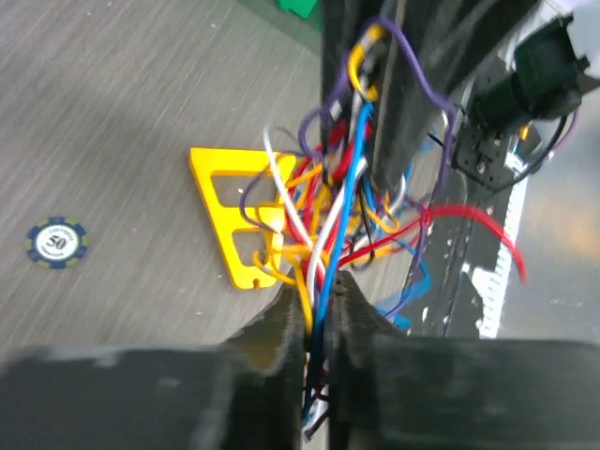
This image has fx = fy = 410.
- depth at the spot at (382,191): 11.8 centimeters
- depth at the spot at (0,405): 3.1 centimeters
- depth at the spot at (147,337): 32.4 centimeters
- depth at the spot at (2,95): 33.1 centimeters
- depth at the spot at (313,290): 11.9 centimeters
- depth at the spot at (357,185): 11.8 centimeters
